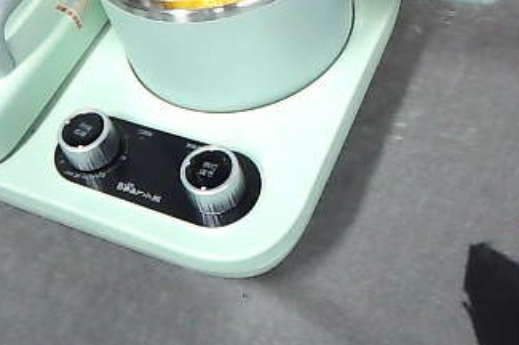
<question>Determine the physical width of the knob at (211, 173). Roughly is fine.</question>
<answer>About 3 cm</answer>
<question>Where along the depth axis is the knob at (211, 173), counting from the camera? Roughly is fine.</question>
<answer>About 39 cm</answer>
